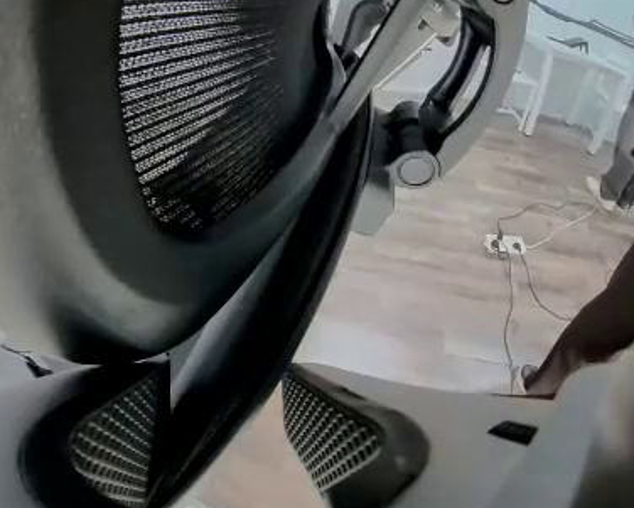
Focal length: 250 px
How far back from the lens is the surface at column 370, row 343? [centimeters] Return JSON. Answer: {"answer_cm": 104.6}
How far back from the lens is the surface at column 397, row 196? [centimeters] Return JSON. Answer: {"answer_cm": 147.0}
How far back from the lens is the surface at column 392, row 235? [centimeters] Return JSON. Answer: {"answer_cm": 132.3}
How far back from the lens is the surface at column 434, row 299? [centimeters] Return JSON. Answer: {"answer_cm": 113.5}
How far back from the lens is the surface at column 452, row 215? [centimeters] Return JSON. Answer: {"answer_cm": 137.8}
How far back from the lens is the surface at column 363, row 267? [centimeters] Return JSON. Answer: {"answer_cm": 123.3}
